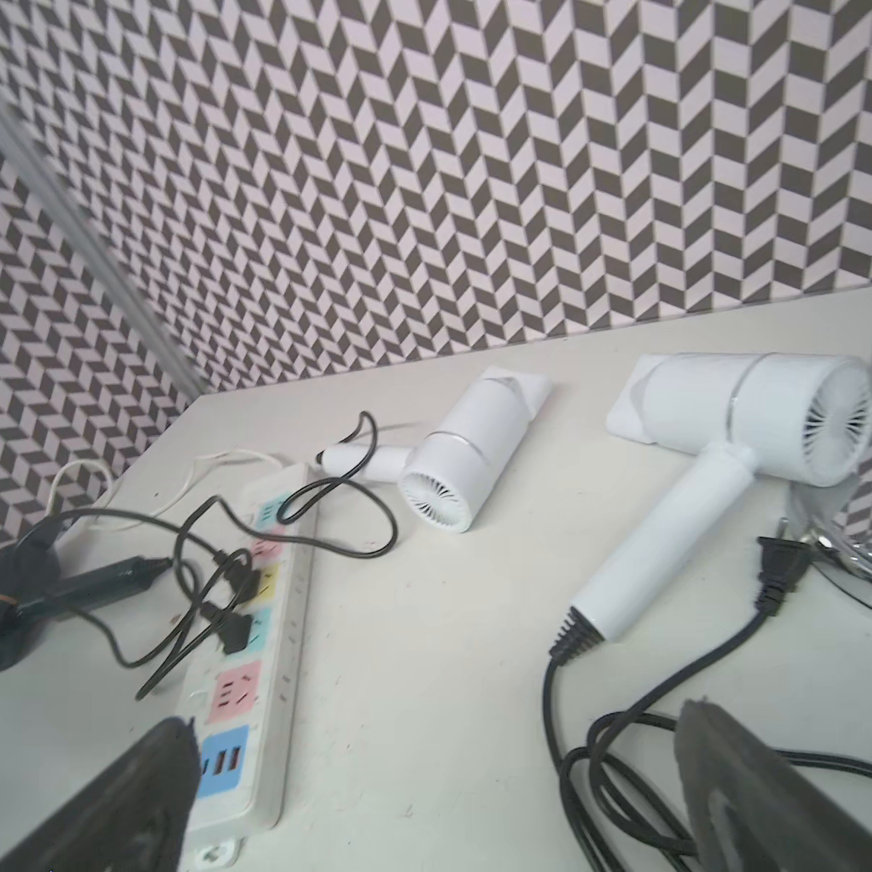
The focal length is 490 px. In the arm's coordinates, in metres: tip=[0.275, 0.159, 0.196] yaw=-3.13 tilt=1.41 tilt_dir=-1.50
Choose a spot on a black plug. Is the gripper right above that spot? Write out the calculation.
Black plug: at (785, 564)
Spot straight below the gripper: below the picture
Offset right in the picture ≈ 0.151 m
Offset up in the picture ≈ 0.128 m
Picture right, in the arm's axes = (cos(yaw), sin(yaw)) = (cos(-3.13), sin(-3.13)) = (-1.000, -0.012)
Picture up, in the arm's axes = (-sin(yaw), cos(yaw)) = (0.012, -1.000)
Move = offset right × picture right + offset up × picture up = 0.151 × (-1.000, -0.012) + 0.128 × (0.012, -1.000) = (-0.149, -0.130) m
Goal = tip + move = (0.275, 0.159) + (-0.149, -0.130) = (0.126, 0.029) m
Distance to move = √((-0.149)² + (-0.130)²) = 0.198 m
Lined up (within 0.02 m)? 0.198 ≥ 0.02, so no
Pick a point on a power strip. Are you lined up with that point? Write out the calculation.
Power strip: at (237, 692)
Spot straight below the gripper: below the picture
Offset right in the picture ≈ -0.176 m
Offset up in the picture ≈ 0.121 m
Picture right, in the arm's axes = (cos(yaw), sin(yaw)) = (cos(-3.13), sin(-3.13)) = (-1.000, -0.012)
Picture up, in the arm's axes = (-sin(yaw), cos(yaw)) = (0.012, -1.000)
Move = offset right × picture right + offset up × picture up = -0.176 × (-1.000, -0.012) + 0.121 × (0.012, -1.000) = (0.177, -0.119) m
Goal = tip + move = (0.275, 0.159) + (0.177, -0.119) = (0.452, 0.040) m
Distance to move = √(0.177² + (-0.119)²) = 0.213 m
Lined up (within 0.02 m)? 0.213 ≥ 0.02, so no
